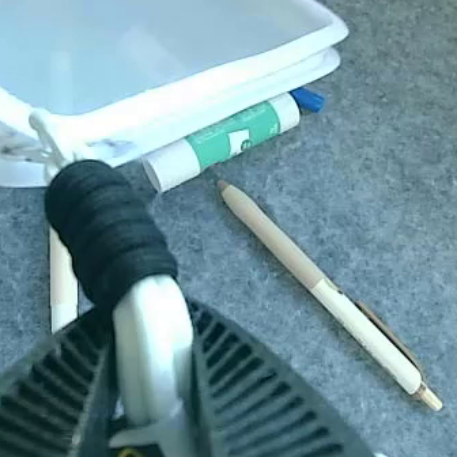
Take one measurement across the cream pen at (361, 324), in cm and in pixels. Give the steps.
Real size ≈ 14.8 cm
Edges: (224, 181), (441, 407)
Apparent size = √((441 − 224)² + (407 − 181)²) = 313 px
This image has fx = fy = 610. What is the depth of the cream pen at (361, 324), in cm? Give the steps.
Distance = focal length × real size ÷ apparent size = 610 × 14.8 ÷ 313 = 28.8 cm
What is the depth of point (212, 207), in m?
0.309
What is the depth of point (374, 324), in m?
0.297
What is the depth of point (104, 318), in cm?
11.4
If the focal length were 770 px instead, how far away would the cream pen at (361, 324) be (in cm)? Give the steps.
Distance = focal length × real size ÷ apparent size = 770 × 14.8 ÷ 313 = 36.4 cm
